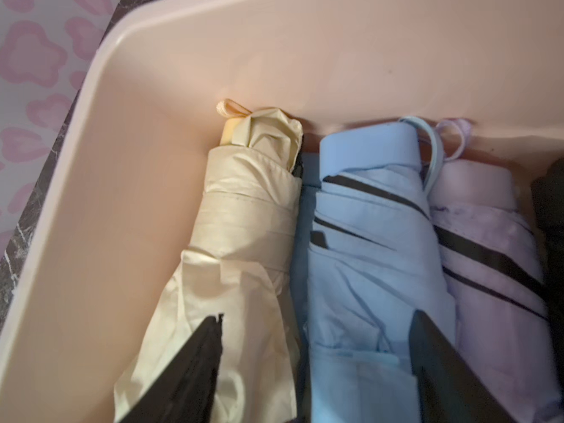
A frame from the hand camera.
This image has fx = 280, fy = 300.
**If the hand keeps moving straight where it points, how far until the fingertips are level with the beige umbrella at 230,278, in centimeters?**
3

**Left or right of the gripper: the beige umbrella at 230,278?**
left

